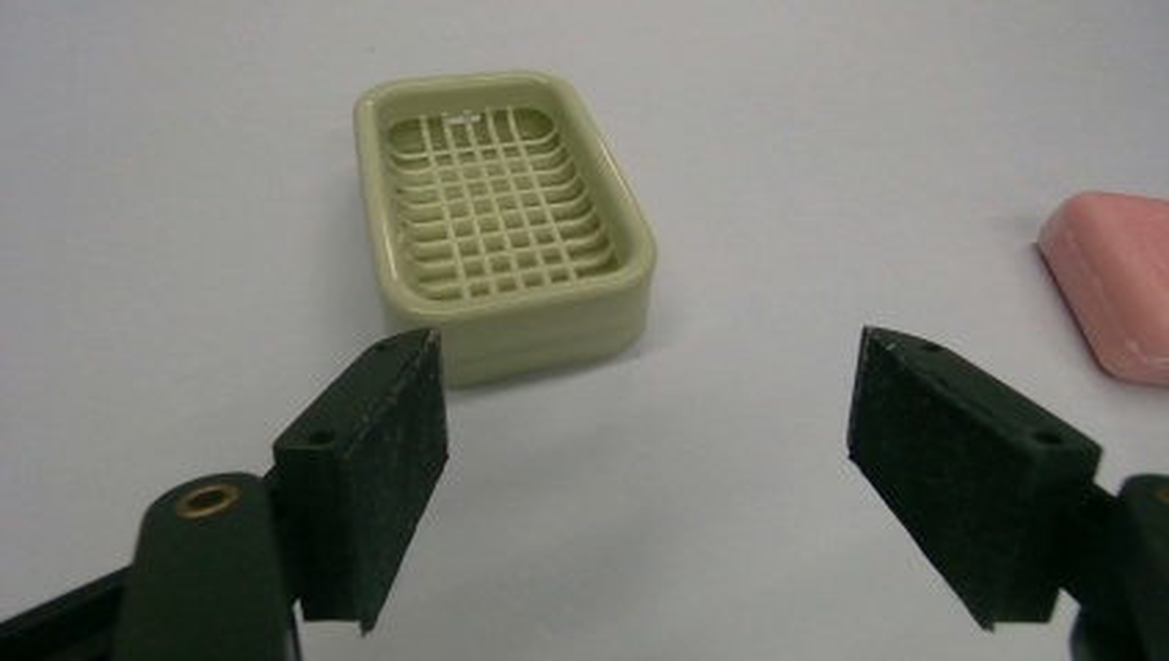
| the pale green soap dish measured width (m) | 0.083 |
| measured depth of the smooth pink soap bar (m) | 0.207 |
